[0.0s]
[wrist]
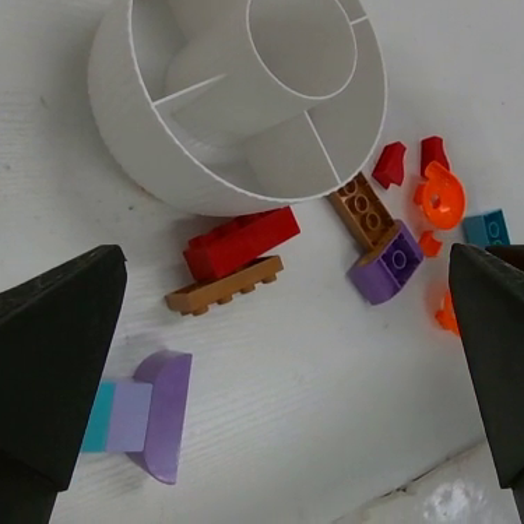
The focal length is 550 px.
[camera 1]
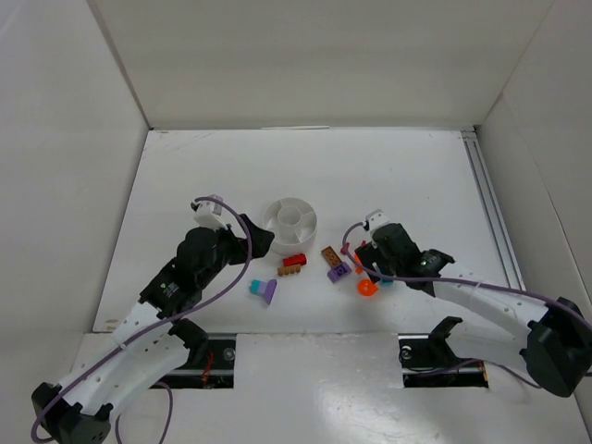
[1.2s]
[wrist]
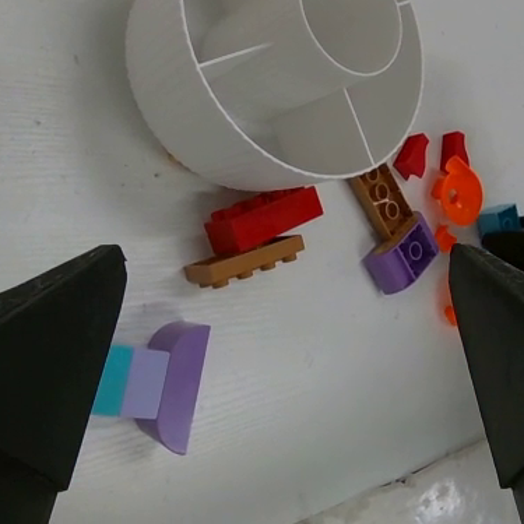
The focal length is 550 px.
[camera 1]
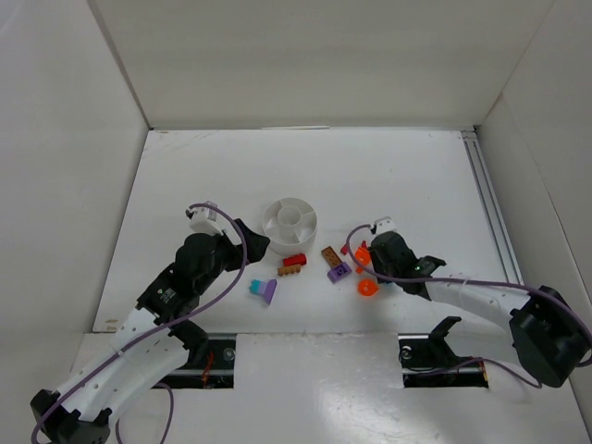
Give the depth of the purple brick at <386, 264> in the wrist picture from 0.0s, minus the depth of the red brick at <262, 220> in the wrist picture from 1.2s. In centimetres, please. 8.7 cm
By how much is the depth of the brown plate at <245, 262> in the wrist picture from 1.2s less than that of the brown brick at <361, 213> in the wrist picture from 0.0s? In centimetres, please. 9.6 cm
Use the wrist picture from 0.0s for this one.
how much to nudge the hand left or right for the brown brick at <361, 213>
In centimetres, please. 4.8 cm right
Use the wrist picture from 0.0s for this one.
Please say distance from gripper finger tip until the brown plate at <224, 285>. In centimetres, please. 16.3 cm
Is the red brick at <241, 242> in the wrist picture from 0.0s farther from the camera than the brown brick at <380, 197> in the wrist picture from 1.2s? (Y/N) N
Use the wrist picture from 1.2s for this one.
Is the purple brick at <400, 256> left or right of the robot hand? right
